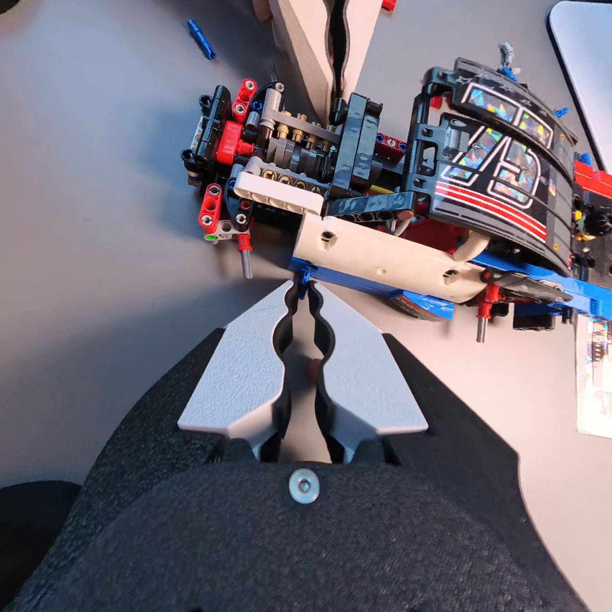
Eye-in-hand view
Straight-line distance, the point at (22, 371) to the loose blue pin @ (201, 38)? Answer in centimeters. 21.2 centimeters
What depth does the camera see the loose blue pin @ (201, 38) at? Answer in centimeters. 15.9 centimeters
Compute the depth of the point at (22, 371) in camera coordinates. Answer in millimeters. 123 millimeters
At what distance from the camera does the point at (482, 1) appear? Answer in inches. 8.7 inches
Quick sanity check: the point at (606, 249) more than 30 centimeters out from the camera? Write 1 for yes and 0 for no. 0
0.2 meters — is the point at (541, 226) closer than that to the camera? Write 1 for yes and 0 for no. 1
